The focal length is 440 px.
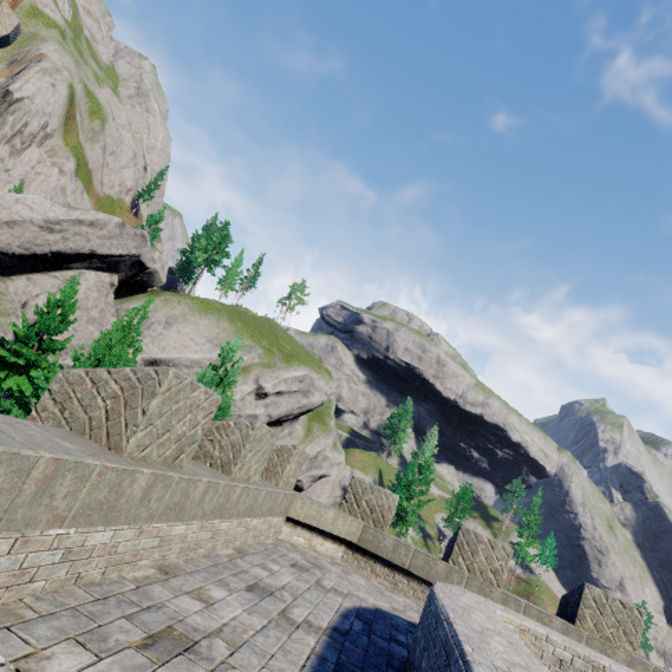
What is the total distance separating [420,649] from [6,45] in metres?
39.9

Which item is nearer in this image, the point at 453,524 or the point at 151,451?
the point at 151,451

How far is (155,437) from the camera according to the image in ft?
15.0

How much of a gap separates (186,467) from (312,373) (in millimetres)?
48060

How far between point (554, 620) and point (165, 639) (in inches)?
389

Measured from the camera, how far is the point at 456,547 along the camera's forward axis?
36.5 ft

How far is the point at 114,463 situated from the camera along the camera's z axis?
12.3 ft

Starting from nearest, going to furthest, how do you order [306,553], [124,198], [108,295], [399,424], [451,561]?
[306,553]
[451,561]
[108,295]
[124,198]
[399,424]

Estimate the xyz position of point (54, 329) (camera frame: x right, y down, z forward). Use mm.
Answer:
(-20453, -472, 31725)

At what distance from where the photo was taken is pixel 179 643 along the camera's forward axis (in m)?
3.62

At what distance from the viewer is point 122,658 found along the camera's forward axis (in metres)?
3.04

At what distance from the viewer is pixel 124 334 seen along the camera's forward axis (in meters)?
16.1

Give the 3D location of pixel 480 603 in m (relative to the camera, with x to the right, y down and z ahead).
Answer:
(2.05, 3.84, 6.33)

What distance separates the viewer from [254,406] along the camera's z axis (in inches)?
1756

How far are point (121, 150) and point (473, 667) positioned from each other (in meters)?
80.7

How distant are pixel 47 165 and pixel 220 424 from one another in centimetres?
6056

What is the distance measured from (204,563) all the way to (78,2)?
348 feet

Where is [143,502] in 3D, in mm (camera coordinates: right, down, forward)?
(-1884, 1624, 4251)

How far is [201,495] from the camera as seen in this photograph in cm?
544

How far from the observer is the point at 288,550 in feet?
30.5

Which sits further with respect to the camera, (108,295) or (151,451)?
(108,295)

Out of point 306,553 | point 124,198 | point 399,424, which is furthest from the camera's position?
point 399,424

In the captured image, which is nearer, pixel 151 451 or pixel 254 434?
pixel 151 451
